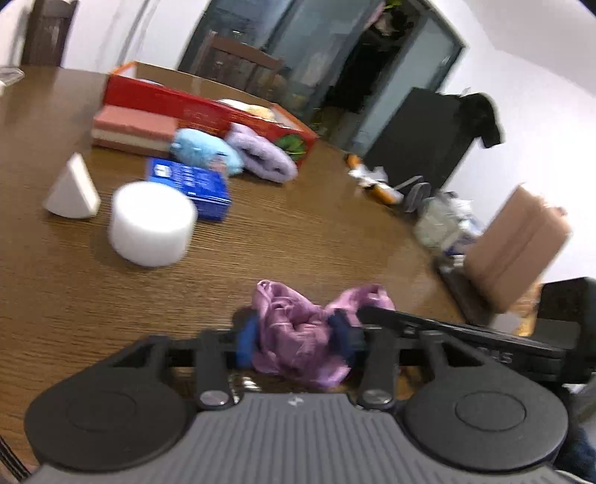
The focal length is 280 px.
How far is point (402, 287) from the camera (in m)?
0.318
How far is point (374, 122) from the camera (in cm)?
245.8
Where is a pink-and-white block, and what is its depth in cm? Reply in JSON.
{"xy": [130, 129], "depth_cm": 23.6}
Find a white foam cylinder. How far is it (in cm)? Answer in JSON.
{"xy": [151, 223], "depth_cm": 15.0}
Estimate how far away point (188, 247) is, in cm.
19.6
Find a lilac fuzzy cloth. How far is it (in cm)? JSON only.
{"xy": [261, 153], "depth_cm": 32.9}
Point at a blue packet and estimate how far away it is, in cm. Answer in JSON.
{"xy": [194, 186], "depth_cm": 21.4}
